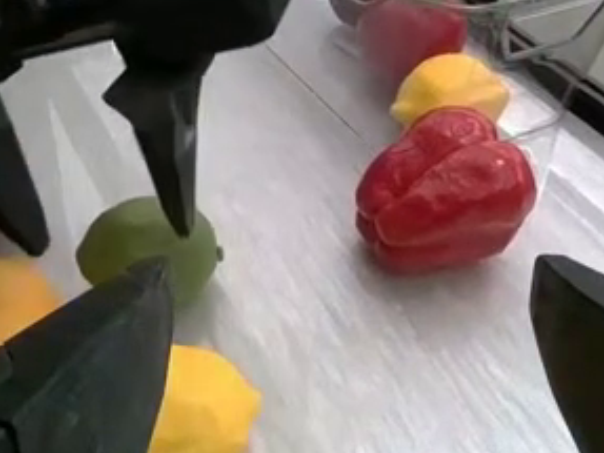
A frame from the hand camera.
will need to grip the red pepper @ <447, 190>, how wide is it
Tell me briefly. The physical width of the red pepper @ <447, 190> comes out to 3.0 inches.
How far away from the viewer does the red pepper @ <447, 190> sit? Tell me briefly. The red pepper @ <447, 190> lies at roughly 11.7 inches from the camera.
